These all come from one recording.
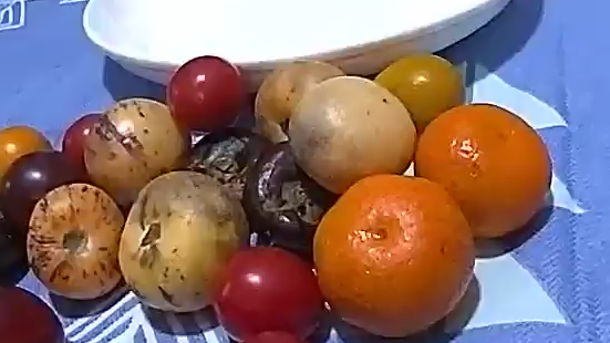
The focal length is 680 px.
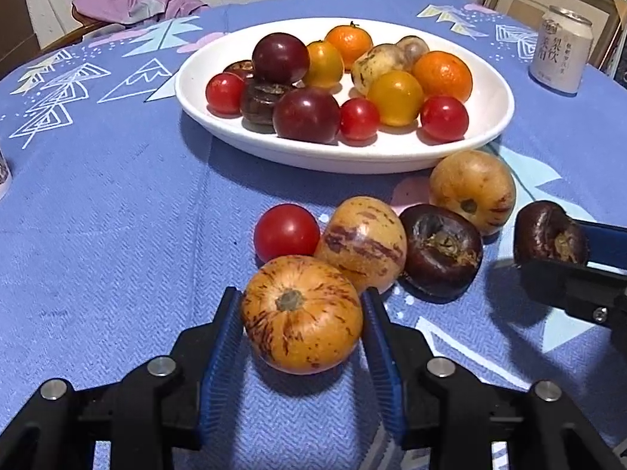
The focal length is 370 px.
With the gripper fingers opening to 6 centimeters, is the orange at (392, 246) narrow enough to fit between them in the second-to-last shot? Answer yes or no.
Yes.
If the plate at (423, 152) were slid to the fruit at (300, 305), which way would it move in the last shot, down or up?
Down.
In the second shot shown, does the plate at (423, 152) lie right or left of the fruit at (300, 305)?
Right.
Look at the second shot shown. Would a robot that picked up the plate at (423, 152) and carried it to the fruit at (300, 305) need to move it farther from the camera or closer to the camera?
Closer.
